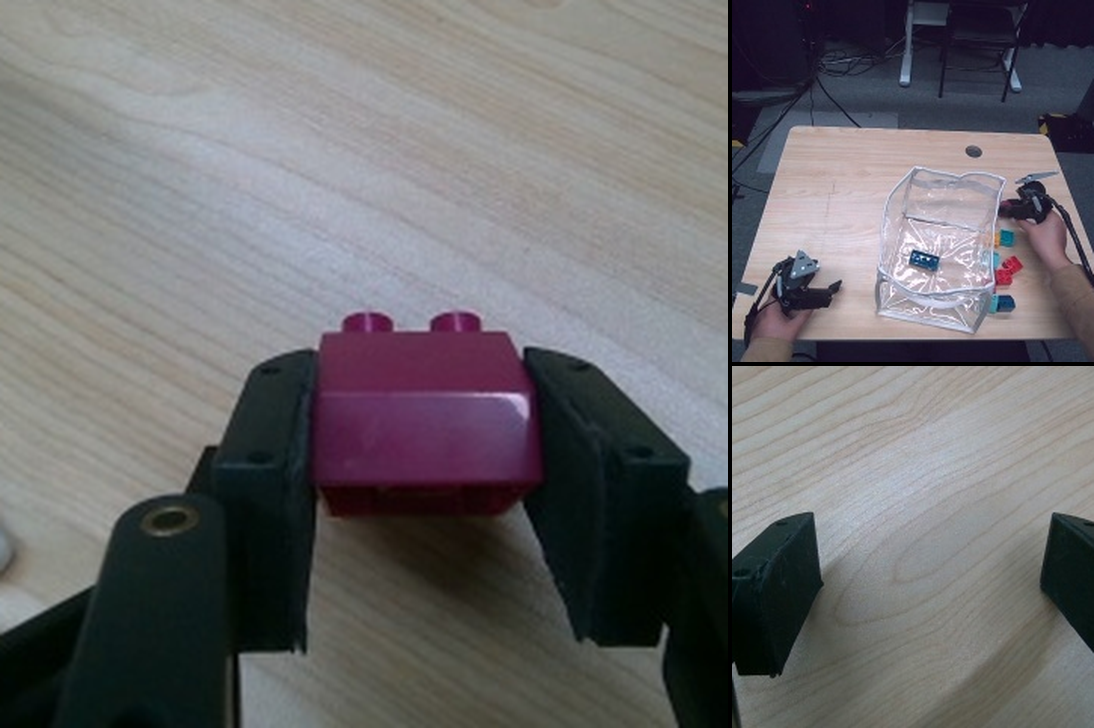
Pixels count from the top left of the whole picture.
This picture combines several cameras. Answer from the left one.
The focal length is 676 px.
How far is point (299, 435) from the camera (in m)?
0.077
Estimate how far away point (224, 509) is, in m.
0.070
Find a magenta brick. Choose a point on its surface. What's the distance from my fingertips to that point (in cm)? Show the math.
Where the fingertips would meet: pixel (414, 396), depth ≈ 11.2 cm
Magenta brick: pixel (419, 422), depth ≈ 8.4 cm
Forward = object depth - fingertip depth = 8.4 - 11.2 = -2.8 cm
Right of the fingertips ≈ -0.2 cm
Down from the fingertips ≈ 0.2 cm
Total distance = √(forward² + right² + down²) = √((-2.8)² + (-0.2)² + 0.2²) = 2.8 cm
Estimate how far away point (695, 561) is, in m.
0.065
